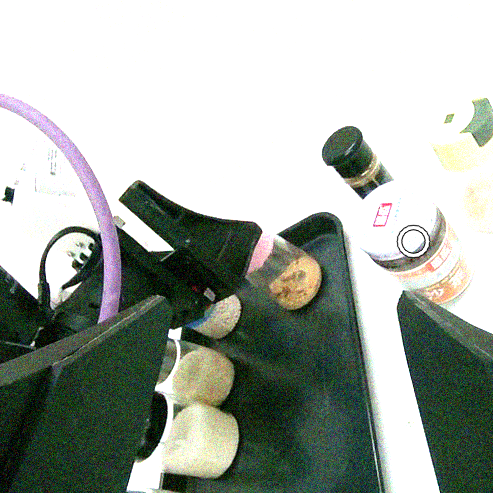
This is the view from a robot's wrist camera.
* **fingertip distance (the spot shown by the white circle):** 147 millimetres
